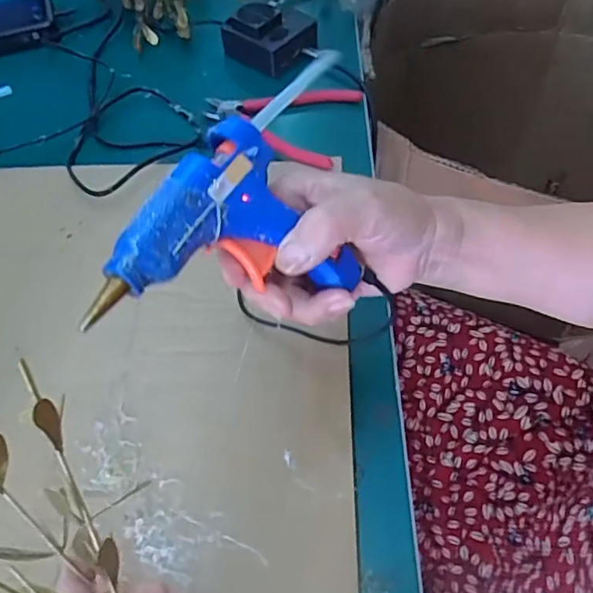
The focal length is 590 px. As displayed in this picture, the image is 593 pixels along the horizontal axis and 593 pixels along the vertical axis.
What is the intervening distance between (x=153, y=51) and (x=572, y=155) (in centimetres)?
81.0

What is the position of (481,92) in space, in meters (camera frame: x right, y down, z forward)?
(0.344, -0.378, 1.066)

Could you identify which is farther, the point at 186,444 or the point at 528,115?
the point at 528,115

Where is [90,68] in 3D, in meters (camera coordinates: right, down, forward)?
(-0.218, -0.243, 0.624)

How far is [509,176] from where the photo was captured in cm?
116.1

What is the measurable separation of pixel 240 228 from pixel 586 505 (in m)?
0.315

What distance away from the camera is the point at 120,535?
35.7 cm

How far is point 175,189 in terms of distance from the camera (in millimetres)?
264

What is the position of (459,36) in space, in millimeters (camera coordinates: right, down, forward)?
(280, -448, 989)

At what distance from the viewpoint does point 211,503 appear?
364mm

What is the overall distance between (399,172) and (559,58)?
640 millimetres

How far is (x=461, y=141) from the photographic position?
1.119 metres

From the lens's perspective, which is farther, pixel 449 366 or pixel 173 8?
pixel 173 8

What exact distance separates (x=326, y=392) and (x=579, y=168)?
3.074ft

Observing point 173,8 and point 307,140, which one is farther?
point 173,8

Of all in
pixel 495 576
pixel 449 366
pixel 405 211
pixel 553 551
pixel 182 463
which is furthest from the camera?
pixel 449 366

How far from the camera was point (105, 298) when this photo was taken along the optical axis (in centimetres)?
24.7

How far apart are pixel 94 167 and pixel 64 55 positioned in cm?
18.2

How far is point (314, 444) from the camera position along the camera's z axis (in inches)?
14.88

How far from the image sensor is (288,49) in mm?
617

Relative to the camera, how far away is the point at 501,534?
50.1 centimetres

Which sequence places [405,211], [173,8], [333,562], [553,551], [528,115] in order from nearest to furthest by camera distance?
[405,211] < [333,562] < [553,551] < [173,8] < [528,115]

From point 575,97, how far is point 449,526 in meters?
0.842
